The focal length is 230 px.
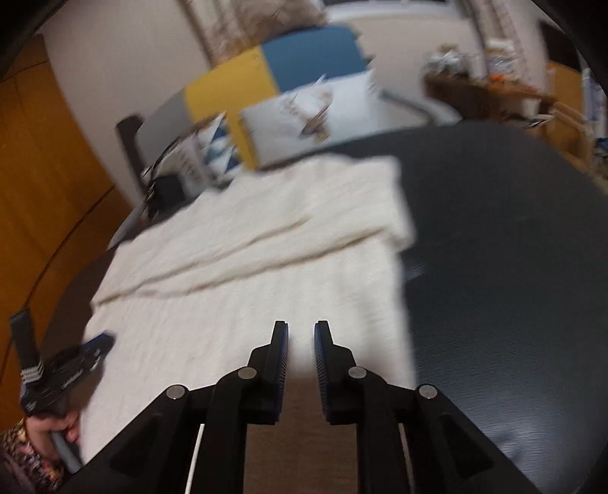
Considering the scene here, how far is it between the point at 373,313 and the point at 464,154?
27.7cm

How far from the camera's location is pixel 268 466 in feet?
0.314

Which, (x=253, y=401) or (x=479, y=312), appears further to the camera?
(x=479, y=312)

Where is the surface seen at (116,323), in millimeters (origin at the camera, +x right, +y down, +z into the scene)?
(-258, 81, 247)

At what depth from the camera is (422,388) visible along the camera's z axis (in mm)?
66

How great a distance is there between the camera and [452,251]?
0.156 m

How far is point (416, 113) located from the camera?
51.2 cm

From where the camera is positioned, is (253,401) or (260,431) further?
(260,431)

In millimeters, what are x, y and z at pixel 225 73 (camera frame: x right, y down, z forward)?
(-311, -803, 693)

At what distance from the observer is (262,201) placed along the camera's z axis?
0.955 ft

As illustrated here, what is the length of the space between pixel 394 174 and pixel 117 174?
1767 millimetres

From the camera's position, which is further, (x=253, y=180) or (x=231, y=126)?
(x=231, y=126)

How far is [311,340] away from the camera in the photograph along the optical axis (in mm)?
148

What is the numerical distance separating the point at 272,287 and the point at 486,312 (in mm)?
166

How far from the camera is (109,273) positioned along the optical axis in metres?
0.342

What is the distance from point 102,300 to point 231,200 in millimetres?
297

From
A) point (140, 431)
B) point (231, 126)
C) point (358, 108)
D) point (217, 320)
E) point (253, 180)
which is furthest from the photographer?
point (231, 126)

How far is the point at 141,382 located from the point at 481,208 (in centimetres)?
36.9

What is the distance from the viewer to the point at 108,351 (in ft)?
0.700

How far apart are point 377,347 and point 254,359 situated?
7.6 cm

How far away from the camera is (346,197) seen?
23.5 cm

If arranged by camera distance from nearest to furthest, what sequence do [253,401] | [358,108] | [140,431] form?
1. [140,431]
2. [253,401]
3. [358,108]

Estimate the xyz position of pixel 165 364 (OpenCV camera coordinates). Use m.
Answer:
(-0.121, 0.089, 0.172)
